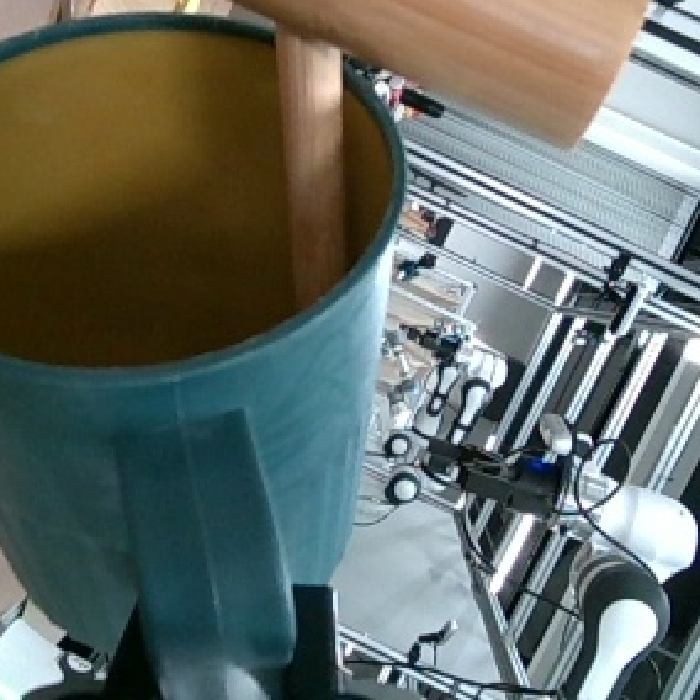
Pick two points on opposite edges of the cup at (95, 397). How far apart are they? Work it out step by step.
Real size ~ 10.7 cm
Edge pixels: (61, 626), (152, 16)
Apparent size = sqrt((152 - 61)**2 + (626 - 16)**2) = 617 px
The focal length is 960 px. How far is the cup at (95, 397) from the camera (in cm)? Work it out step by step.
Distance from the camera = focal length * real size / apparent size = 960 * 10.7 / 617 = 16.6 cm
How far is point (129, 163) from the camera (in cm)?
17.5
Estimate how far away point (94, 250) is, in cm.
18.4
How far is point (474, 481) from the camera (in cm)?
122.7
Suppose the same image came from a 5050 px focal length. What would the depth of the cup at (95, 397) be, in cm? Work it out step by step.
Distance from the camera = focal length * real size / apparent size = 5050 * 10.7 / 617 = 87.6 cm
